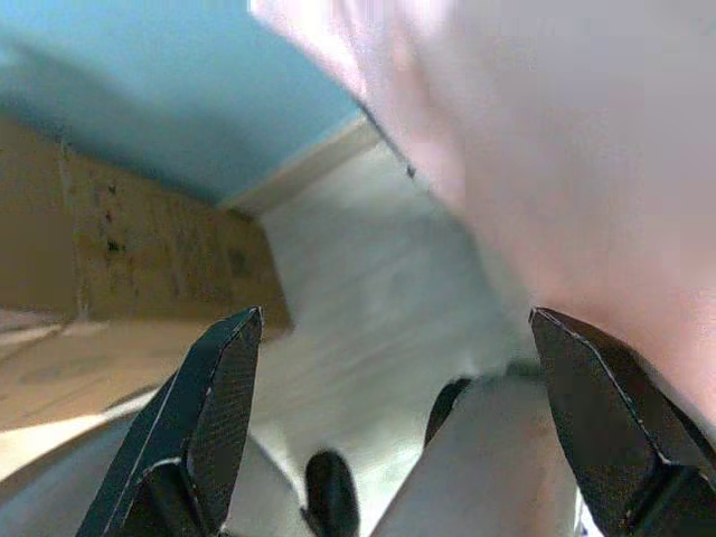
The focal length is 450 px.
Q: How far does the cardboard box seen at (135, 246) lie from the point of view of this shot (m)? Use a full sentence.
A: The camera is separated from the cardboard box seen at (135, 246) by 0.564 m.
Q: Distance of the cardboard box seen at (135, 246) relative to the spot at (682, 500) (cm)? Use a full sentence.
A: Taking depth into account, the spot at (682, 500) and the cardboard box seen at (135, 246) are 59.7 cm apart.
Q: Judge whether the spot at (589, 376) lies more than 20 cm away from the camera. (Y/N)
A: N
